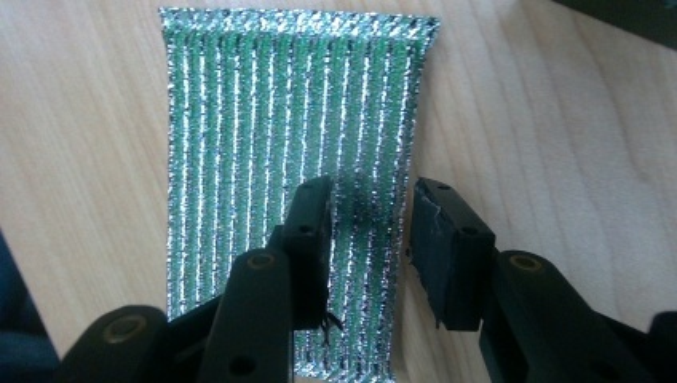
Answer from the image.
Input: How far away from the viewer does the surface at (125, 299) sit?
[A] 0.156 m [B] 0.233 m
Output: A
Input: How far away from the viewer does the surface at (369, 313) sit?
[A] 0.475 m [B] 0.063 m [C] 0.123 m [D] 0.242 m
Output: C
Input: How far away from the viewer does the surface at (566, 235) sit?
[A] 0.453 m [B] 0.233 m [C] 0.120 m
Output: C
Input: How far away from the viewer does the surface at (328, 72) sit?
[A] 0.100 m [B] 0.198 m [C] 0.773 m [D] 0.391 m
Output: A
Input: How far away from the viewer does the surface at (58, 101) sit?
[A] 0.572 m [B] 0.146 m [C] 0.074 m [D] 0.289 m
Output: B
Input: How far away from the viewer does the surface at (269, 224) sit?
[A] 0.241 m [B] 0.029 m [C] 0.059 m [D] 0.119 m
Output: D
